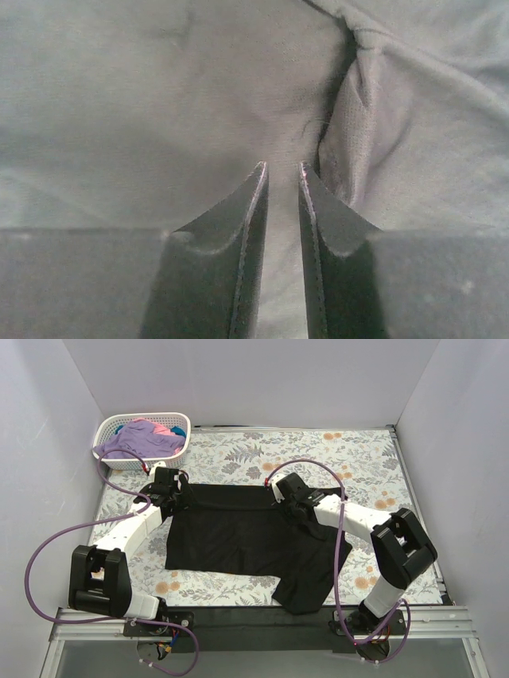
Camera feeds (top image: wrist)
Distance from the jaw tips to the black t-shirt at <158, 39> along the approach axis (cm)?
approximately 5.4 cm
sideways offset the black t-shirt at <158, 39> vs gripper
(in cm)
left 5.8 cm
